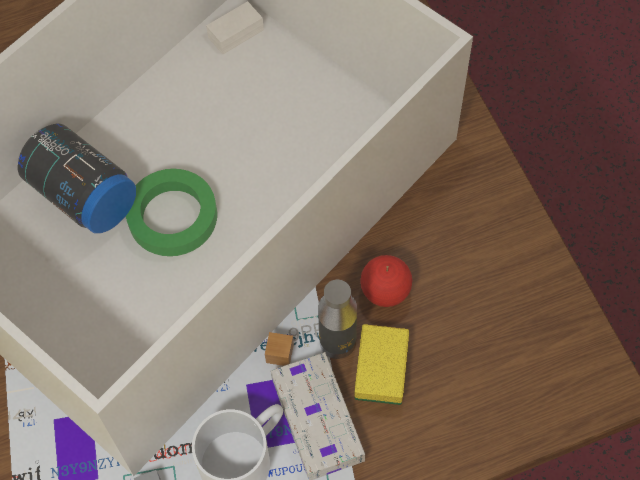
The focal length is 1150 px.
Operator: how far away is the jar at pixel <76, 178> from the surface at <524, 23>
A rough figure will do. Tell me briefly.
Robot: About 4 ft.
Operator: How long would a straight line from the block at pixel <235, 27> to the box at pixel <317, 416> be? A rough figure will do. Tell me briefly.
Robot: Straight line: 2 ft.
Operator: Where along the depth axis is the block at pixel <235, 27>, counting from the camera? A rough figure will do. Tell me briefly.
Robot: Looks like 5 ft.
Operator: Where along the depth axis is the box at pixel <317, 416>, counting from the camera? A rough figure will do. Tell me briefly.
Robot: About 4 ft.
